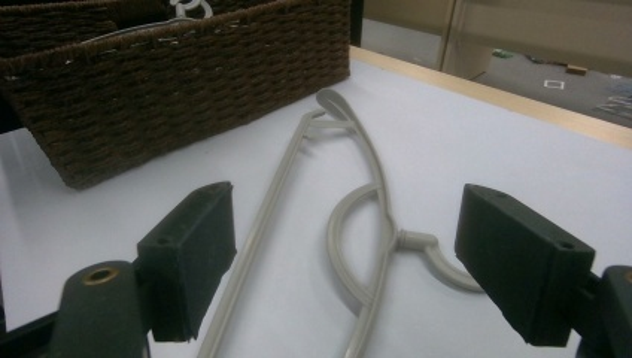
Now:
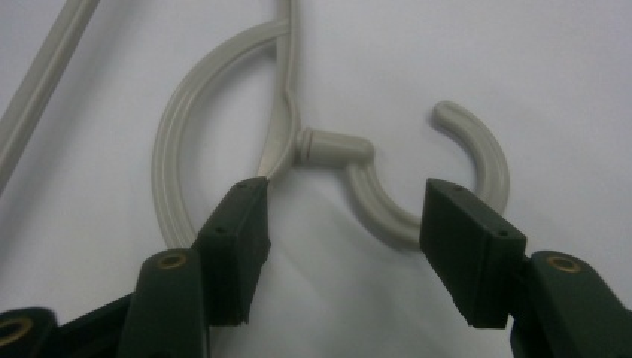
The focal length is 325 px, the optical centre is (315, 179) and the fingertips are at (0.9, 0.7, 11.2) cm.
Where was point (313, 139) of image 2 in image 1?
[406, 235]
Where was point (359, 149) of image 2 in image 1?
[430, 240]
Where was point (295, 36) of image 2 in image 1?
[387, 188]
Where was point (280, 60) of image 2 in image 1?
[381, 199]
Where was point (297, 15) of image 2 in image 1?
[384, 179]
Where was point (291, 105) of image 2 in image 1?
[391, 219]
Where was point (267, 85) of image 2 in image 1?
[373, 213]
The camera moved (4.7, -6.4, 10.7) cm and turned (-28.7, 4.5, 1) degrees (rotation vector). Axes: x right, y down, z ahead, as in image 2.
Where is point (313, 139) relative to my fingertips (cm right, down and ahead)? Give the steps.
In image 1: (406, 235)
Lens distortion: small
Without the rotation = (406, 235) rotated by (28.7, -4.5, -1) degrees = (381, 67)
Shift in y = 67 - 139 = -72 px
Pixels from centre = 67 - 179 = -112 px
Depth = (focal length · move down - pixels from centre · move ahead) / shift = (325 · (-6.4) - (-112) · 10.7) / (-72) = (-2080 - (-1198.4)) / (-72) = -881.6 / (-72) = 12.2 cm
Right of the camera = (x - centre x) · depth / focal length = (313 - 315) · 12.2 / 325 = -0.1 cm
Down from the camera = (y - centre y) · depth / focal length = (139 - 179) · 12.2 / 325 = -1.5 cm
Offset = (right, down, depth) - fingertips = (-0.1, -1.5, 12.2) - (0.9, 0.7, 11.2) = (-1.0, -2.2, 1.0) cm
Between the fingers? no
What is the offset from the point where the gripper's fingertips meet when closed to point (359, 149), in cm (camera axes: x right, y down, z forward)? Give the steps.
In image 1: (430, 240)
Lens distortion: small
Without the rotation = (430, 240) rotated by (28.7, -4.5, -1) degrees = (405, 72)
Shift in y = 72 - 149 = -77 px
Pixels from centre = 72 - 179 = -107 px
Depth = (focal length · move down - pixels from centre · move ahead) / shift = (325 · (-6.4) - (-107) · 10.7) / (-77) = (-2080 - (-1144.9)) / (-77) = -935.1 / (-77) = 12.1 cm
Right of the camera = (x - centre x) · depth / focal length = (359 - 315) · 12.1 / 325 = 1.6 cm
Down from the camera = (y - centre y) · depth / focal length = (149 - 179) · 12.1 / 325 = -1.1 cm
Offset = (right, down, depth) - fingertips = (1.6, -1.1, 12.1) - (0.9, 0.7, 11.2) = (0.7, -1.8, 0.9) cm
Between the fingers? maybe
